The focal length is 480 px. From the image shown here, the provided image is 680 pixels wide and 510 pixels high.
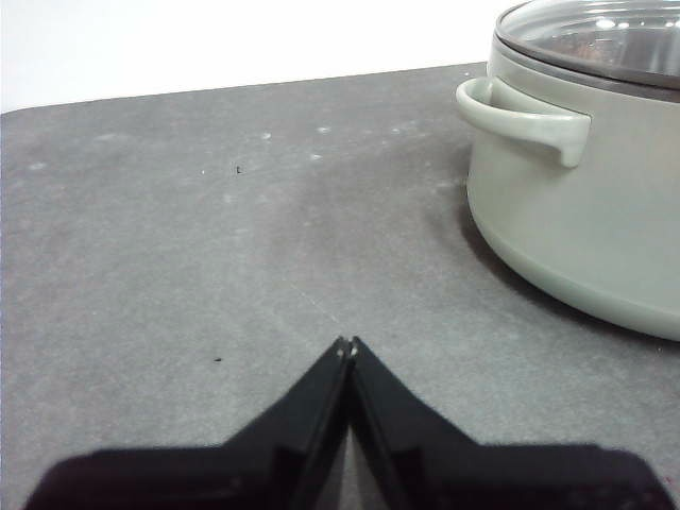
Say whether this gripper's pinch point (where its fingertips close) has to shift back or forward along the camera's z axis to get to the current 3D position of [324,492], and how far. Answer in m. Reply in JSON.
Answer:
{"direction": "back", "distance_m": 0.039}

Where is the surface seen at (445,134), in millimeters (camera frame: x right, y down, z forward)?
(104, -129, 515)

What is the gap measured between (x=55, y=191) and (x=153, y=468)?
475mm

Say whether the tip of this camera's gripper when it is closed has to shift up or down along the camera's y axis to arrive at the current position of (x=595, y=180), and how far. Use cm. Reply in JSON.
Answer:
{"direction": "up", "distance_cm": 6.1}

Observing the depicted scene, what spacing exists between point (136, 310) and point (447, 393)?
7.81 inches

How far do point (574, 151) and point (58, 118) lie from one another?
63.1 cm

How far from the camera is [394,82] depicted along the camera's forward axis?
666mm

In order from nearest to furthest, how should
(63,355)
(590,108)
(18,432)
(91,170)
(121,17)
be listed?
(590,108)
(18,432)
(63,355)
(91,170)
(121,17)

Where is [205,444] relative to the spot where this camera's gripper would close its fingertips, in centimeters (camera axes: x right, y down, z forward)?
(-6.7, 6.2, 9.6)

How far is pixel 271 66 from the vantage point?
2.264ft

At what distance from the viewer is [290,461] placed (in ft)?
0.208

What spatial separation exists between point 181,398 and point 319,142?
0.333 m

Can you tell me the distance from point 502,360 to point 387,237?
0.440 feet

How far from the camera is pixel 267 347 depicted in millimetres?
277

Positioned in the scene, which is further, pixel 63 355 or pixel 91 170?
pixel 91 170

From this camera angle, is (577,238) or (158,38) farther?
(158,38)

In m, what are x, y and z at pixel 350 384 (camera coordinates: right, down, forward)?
(0.001, 0.030, 0.111)

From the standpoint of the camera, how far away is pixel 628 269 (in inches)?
9.01

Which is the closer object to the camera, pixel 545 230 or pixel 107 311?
pixel 545 230

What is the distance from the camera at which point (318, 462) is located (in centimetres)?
8.4

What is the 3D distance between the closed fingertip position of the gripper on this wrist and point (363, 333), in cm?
15.2

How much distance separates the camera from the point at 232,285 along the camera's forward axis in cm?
32.4

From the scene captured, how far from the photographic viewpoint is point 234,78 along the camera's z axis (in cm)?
69.0

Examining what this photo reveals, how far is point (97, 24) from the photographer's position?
0.622 m

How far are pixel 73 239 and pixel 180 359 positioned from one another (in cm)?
17.5

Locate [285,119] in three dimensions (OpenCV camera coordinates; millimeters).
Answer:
(-75, -163, 577)

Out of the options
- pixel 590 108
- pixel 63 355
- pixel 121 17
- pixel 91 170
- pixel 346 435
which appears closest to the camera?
pixel 346 435
